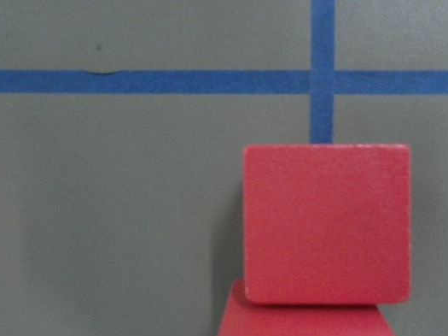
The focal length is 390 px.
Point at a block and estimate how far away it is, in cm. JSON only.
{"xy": [327, 205], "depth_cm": 12.2}
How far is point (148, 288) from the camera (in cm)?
17.7
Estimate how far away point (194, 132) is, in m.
0.172
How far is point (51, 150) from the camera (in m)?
0.177
